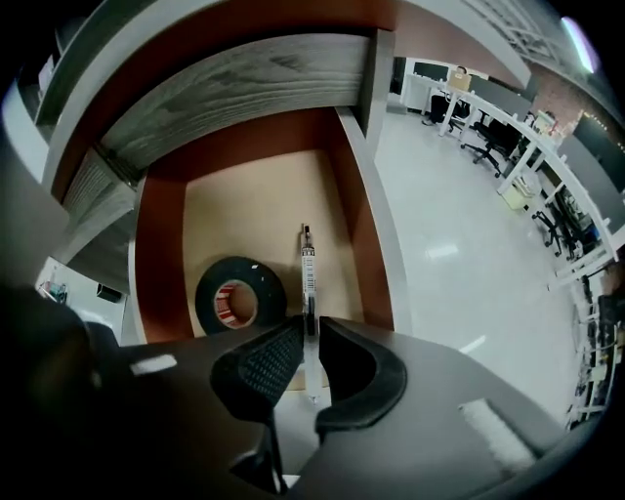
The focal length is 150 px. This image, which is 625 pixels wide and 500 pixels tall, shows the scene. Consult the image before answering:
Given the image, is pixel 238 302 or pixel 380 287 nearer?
pixel 380 287

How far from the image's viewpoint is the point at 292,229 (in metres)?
0.130

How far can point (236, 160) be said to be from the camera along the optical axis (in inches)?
5.31

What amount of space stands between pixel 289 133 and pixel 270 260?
0.388 feet

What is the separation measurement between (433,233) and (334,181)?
116 millimetres

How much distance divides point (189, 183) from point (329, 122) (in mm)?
169

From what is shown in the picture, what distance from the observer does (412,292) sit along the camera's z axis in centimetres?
12.2

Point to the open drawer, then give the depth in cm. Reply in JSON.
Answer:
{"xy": [234, 211], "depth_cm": 13.4}

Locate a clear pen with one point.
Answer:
(309, 266)

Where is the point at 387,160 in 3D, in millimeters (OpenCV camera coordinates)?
(83, -93, 140)

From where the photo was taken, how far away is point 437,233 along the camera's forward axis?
0.129 meters

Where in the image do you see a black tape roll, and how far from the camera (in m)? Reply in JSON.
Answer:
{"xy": [240, 298], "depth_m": 0.120}

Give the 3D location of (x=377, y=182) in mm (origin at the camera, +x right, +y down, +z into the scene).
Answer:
(36, -35, 75)

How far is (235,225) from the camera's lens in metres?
0.132

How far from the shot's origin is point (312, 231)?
12.9cm

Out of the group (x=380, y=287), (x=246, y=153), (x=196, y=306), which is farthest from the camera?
(x=246, y=153)

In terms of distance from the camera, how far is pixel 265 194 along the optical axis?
0.136 metres

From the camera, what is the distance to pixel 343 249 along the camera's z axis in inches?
4.97

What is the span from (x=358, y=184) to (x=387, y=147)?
0.115 metres

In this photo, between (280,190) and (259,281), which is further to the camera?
(280,190)
